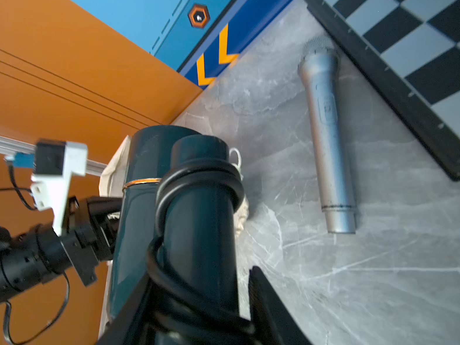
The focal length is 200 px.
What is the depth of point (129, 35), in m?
0.440
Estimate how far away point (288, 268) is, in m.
0.254
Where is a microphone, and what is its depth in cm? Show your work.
Location: (319, 65)
Opposite edges: (315, 36), (337, 233)
Apparent size = √((337 - 315)² + (233 - 36)²) = 198 px
Physical size ≈ 22.8 cm
Depth = focal length × physical size / apparent size = 200 × 22.8 / 198 = 23.0 cm
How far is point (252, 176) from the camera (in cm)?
33.6
